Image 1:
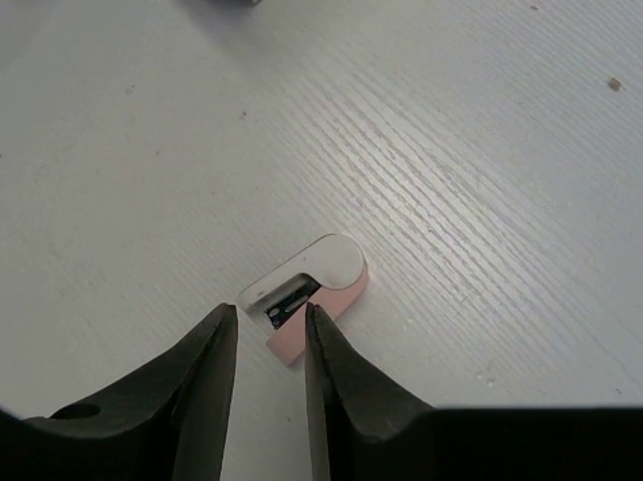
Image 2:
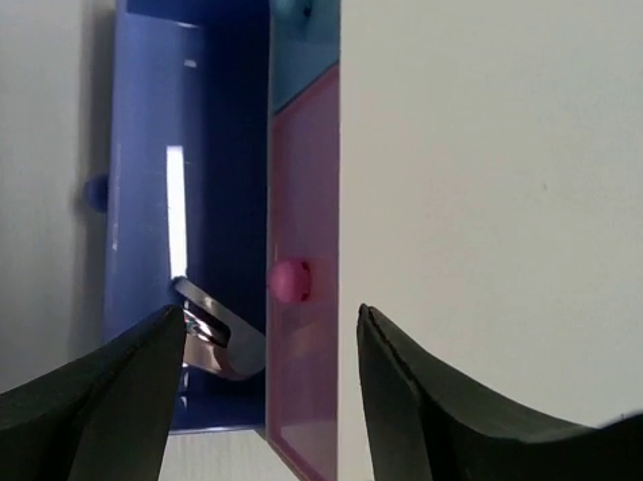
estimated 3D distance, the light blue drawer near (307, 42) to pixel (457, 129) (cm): 7
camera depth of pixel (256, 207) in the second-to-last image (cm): 28
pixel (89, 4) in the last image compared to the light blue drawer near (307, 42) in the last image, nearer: light blue drawer near (307, 42) in the last image
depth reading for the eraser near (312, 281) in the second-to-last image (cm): 25
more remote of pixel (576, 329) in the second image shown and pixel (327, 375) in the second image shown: pixel (576, 329) in the second image shown
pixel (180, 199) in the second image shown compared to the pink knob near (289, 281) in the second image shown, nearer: pink knob near (289, 281) in the second image shown
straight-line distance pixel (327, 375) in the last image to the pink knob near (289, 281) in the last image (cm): 4
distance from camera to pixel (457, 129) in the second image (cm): 19
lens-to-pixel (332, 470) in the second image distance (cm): 17
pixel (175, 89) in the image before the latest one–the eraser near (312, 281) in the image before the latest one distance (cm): 14
